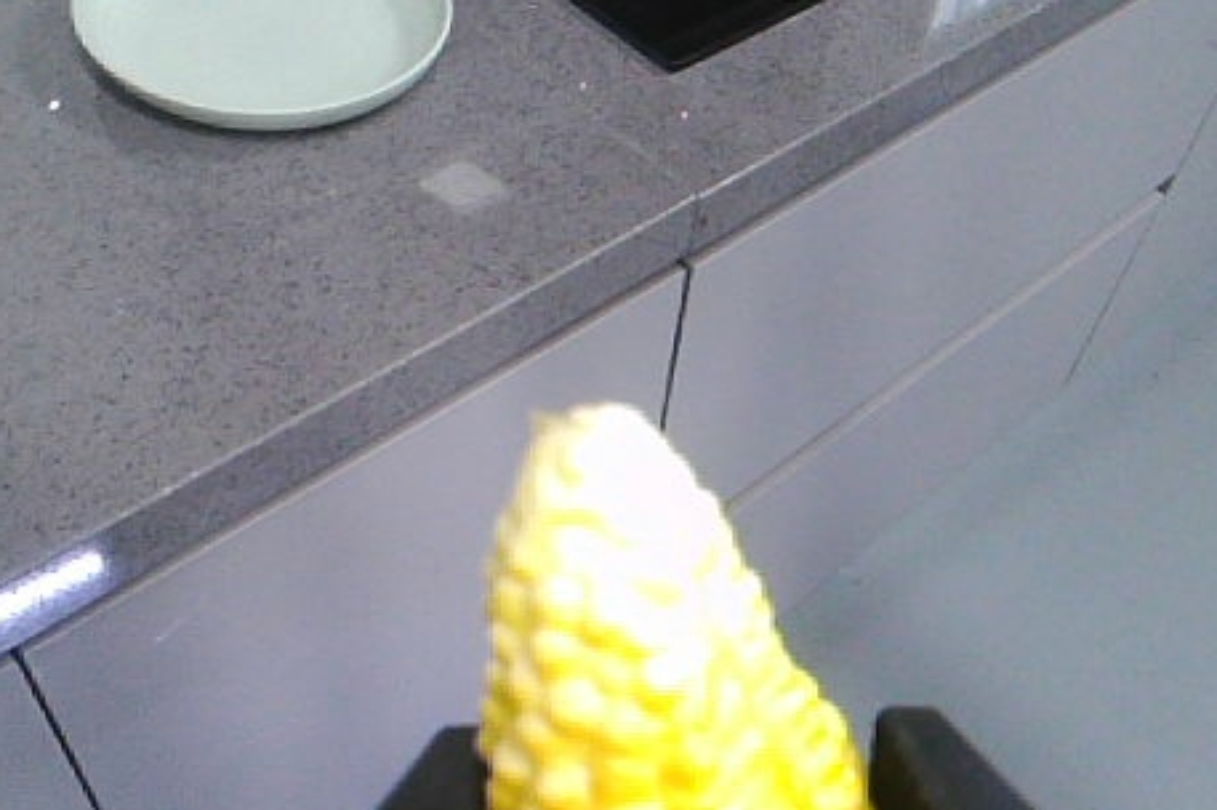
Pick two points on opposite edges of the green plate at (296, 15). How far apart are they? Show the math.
True size ≈ 20.5 cm
Edges: (70, 15), (454, 15)
Size in the image = 454 - 70 = 384 px
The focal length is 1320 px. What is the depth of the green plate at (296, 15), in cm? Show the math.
Depth = focal length × true size / size in the image = 1320 × 20.5 / 384 = 70.5 cm
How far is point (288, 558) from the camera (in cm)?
71.8
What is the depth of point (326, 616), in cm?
77.6
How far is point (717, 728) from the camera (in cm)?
10.1
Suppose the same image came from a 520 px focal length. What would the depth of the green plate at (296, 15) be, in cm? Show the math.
Depth = focal length × true size / size in the image = 520 × 20.5 / 384 = 27.8 cm
